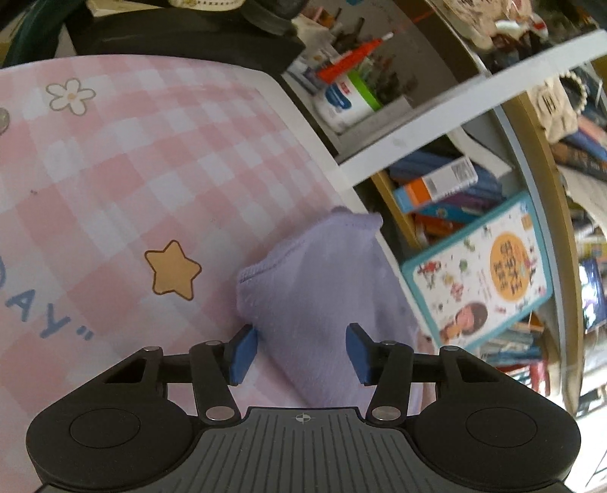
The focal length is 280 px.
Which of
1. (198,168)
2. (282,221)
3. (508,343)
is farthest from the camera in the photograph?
(508,343)

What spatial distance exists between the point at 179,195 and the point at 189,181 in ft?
0.053

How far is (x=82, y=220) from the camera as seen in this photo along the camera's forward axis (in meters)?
0.108

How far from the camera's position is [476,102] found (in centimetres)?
30.2

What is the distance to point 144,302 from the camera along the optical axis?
0.405 feet

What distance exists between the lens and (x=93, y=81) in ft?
0.420

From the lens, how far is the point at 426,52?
49.8 centimetres

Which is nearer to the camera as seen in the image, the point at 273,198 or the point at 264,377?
the point at 264,377

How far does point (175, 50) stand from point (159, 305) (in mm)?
249

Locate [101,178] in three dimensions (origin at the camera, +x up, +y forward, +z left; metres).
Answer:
(0.046, 0.123, 0.112)

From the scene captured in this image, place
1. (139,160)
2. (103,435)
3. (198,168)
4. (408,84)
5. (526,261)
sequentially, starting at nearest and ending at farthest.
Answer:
(103,435), (139,160), (198,168), (526,261), (408,84)

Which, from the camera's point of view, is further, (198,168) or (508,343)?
(508,343)

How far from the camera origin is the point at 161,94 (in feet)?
0.592

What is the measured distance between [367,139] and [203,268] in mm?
393

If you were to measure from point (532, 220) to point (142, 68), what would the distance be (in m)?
0.606

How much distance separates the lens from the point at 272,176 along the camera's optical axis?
26.2cm

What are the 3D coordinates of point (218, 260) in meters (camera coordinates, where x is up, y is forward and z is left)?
(0.001, 0.173, 0.054)

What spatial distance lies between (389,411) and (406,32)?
2.527ft

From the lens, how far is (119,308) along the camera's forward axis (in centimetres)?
11.1

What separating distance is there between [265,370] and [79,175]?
15.9 cm

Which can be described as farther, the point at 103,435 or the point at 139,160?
the point at 139,160

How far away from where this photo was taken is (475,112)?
31.0cm

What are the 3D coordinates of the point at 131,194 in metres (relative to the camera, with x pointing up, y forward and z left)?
(0.038, 0.137, 0.098)
